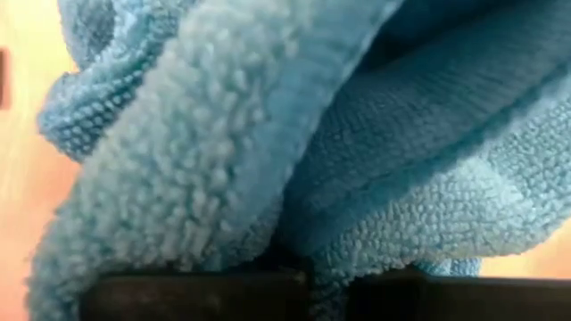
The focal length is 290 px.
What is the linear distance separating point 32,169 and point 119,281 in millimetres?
123

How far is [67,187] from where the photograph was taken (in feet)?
0.41

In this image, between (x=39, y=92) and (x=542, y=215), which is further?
(x=39, y=92)

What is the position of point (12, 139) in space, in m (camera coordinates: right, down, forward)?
(-0.114, -0.009, 0.119)

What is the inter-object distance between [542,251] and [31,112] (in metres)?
0.23

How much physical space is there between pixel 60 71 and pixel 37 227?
0.07 meters

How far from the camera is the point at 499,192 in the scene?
0.06 metres

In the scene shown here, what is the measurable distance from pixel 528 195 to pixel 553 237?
4.14 inches

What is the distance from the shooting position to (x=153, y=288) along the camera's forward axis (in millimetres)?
35

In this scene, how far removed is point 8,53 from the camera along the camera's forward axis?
0.376 feet

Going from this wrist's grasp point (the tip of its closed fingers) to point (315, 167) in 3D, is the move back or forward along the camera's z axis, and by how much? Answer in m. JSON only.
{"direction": "back", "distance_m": 0.053}

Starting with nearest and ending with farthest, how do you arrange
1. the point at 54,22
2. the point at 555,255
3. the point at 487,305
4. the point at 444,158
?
1. the point at 487,305
2. the point at 444,158
3. the point at 54,22
4. the point at 555,255

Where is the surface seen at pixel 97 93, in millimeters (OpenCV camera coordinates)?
(-42, -15, 63)

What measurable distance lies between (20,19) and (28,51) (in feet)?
0.04

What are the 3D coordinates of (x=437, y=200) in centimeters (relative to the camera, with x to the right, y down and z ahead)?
(3.0, 0.8, 5.8)

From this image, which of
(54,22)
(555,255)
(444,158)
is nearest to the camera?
(444,158)

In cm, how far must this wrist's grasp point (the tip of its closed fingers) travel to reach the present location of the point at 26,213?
12.4

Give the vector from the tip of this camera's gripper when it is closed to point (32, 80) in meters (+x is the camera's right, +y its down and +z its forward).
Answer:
(-0.114, -0.051, 0.007)

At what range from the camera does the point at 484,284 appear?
0.04 m

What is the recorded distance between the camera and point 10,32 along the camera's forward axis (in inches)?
4.47

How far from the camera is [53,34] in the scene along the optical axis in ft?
0.38

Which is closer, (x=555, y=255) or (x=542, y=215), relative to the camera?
(x=542, y=215)

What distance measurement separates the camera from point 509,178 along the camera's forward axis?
0.06m

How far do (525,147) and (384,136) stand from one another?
32mm

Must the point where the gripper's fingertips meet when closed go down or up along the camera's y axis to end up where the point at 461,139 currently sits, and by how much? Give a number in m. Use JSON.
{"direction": "up", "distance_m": 0.023}

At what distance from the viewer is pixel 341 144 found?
5.7cm
